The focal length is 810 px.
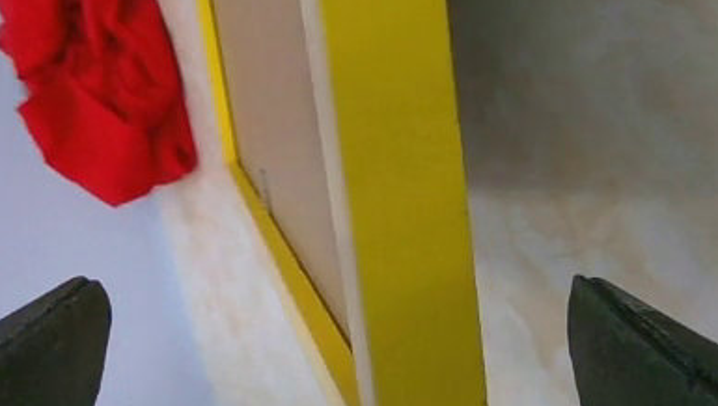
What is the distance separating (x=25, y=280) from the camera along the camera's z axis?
661 millimetres

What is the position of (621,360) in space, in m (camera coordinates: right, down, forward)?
(0.041, 0.025, 0.126)

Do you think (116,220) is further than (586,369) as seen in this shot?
Yes

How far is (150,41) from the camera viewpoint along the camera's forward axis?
0.53 metres

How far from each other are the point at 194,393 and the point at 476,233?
0.47 m

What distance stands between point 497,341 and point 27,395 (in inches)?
8.44

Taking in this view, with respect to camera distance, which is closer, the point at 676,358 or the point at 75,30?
the point at 676,358

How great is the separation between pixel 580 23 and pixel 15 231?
563mm

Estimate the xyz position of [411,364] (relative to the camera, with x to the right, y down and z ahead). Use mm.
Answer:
(8, 26, 130)

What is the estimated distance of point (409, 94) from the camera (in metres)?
0.12

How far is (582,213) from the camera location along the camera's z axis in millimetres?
246

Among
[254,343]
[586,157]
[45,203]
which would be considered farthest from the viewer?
[45,203]

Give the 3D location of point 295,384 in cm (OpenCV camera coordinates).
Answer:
(-4.0, 11.3, 50.1)

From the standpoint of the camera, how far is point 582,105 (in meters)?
0.23

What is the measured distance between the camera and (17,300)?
65.6cm

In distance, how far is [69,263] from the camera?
67.6cm

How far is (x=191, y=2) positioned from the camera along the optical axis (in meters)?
0.49

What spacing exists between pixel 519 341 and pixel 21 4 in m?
0.46

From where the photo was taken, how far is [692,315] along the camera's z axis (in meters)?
0.22

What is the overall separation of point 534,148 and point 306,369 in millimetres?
264

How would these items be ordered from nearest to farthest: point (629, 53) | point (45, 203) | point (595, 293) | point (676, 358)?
point (676, 358)
point (595, 293)
point (629, 53)
point (45, 203)

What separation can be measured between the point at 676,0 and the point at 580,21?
3.2 centimetres
